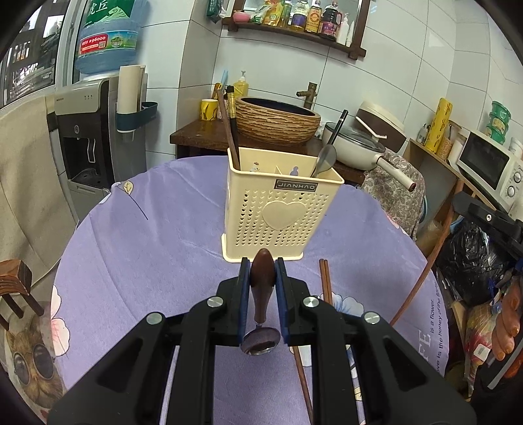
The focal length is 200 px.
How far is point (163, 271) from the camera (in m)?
0.253
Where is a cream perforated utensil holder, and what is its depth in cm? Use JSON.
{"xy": [278, 209], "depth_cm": 24.3}
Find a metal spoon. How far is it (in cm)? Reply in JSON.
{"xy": [325, 160], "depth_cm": 26.7}
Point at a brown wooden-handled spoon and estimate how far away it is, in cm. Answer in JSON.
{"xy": [261, 284], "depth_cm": 11.1}
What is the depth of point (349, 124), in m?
1.019
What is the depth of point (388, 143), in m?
0.816
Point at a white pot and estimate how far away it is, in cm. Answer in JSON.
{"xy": [356, 147], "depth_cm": 65.2}
